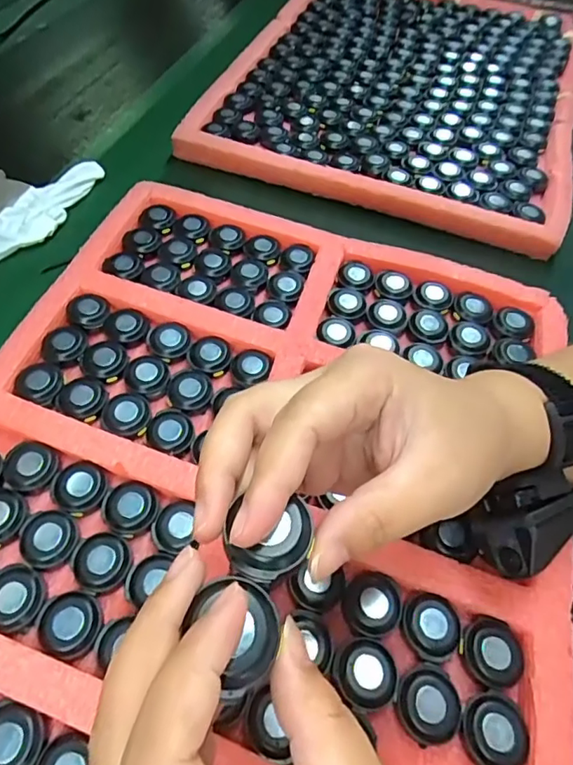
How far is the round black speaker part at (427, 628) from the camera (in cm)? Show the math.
Endpoints: (431, 594), (431, 662)
True span ~ 3.5 cm
Span in pixels = 662 - 594 = 68 px
Focal length ~ 540 px
Distance from the camera = focal length * true span / span in pixels = 540 * 3.5 / 68 = 27.8 cm
